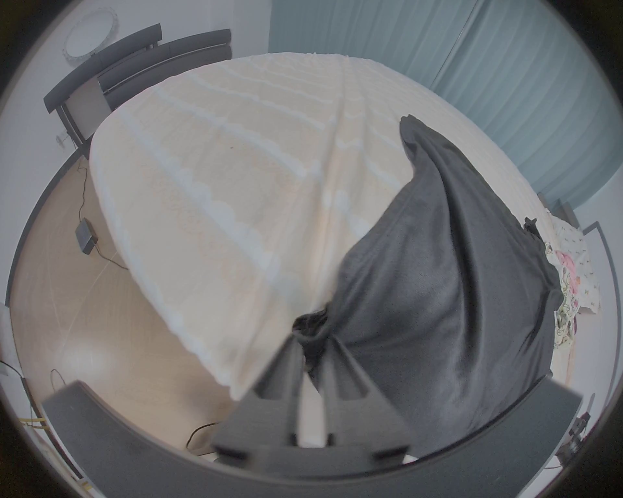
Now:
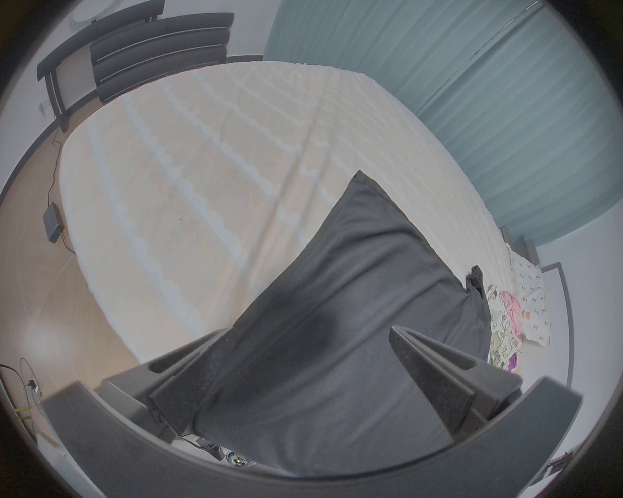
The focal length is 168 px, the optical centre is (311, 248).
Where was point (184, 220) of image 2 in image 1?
[234, 150]
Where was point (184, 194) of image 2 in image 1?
[231, 133]
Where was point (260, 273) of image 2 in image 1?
[330, 190]
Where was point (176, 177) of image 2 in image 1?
[221, 124]
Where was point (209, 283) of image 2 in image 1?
[269, 202]
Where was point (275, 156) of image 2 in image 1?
[317, 106]
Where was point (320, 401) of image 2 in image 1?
[432, 358]
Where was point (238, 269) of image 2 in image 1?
[303, 186]
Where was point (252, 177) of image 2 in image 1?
[300, 119]
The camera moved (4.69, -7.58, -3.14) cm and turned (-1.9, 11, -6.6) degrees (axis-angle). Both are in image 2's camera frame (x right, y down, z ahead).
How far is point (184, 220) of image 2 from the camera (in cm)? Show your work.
In image 1: (234, 150)
Lens distortion: too large to triangulate
Depth by eye ≈ 14.9 cm
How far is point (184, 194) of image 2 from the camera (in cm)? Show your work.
In image 1: (231, 133)
Lens distortion: too large to triangulate
Depth by eye ≈ 15.6 cm
